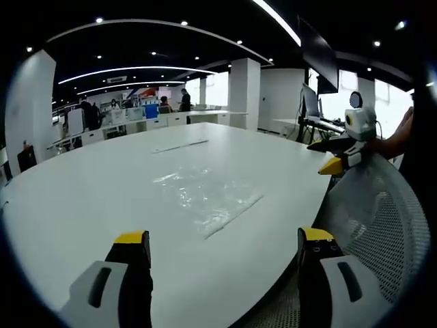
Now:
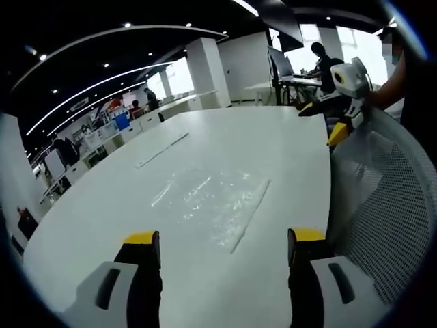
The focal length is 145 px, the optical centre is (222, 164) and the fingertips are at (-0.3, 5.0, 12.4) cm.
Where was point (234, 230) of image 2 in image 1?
[215, 222]
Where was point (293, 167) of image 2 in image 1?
[288, 191]
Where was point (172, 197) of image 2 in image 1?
[172, 184]
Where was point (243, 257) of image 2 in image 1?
[216, 245]
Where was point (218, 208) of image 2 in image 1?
[209, 203]
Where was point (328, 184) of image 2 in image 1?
[316, 210]
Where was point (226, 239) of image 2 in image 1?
[205, 227]
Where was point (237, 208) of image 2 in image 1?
[226, 208]
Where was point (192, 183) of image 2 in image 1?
[195, 179]
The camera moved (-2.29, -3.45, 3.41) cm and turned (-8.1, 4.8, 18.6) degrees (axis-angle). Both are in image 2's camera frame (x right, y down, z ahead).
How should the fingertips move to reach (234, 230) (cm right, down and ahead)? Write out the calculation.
Same point in image 1: (215, 222)
Lens distortion: small
Corrected for the turn = (215, 222) rotated by (8.1, -4.8, -18.6) degrees = (218, 201)
Shift in y = 201 - 230 = -29 px
Pixels from centre = 201 - 164 = 37 px
Depth = (focal length * move down - pixels from centre * move ahead) / shift = (145 * (-3.45) - 37 * 3.41) / (-29) = (-500.25 - 126.17) / (-29) = -626.42 / (-29) = 21.6 cm
Right of the camera: about 1.9 cm
Down from the camera: about 10.6 cm
Offset = (right, down, depth) - fingertips = (1.9, 10.6, 21.6) - (-0.3, 5.0, 12.4) = (2.2, 5.6, 9.2) cm
Between the fingers? no
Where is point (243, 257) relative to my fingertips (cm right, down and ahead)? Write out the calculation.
Same point in image 1: (216, 245)
Lens distortion: too large to triangulate
Depth by eye: about 16.9 cm
Right of the camera: about 2.9 cm
Down from the camera: about 12.9 cm
Offset = (right, down, depth) - fingertips = (2.9, 12.9, 16.9) - (-0.3, 5.0, 12.4) = (3.2, 7.9, 4.5) cm
Between the fingers? no
